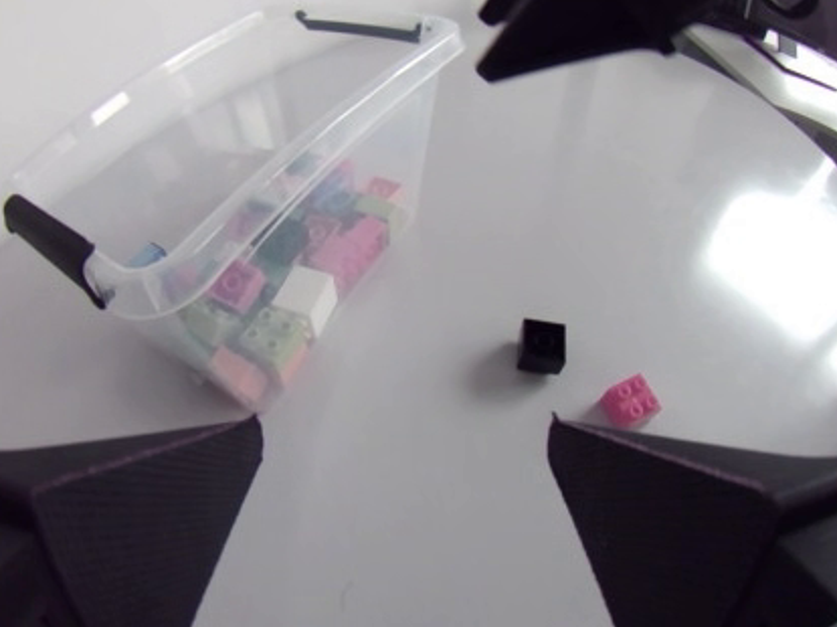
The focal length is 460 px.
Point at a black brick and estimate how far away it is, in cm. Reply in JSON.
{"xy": [544, 346], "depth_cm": 30.5}
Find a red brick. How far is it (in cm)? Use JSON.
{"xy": [629, 403], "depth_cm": 28.0}
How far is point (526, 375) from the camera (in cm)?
31.6
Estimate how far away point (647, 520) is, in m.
0.063
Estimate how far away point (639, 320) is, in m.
0.341
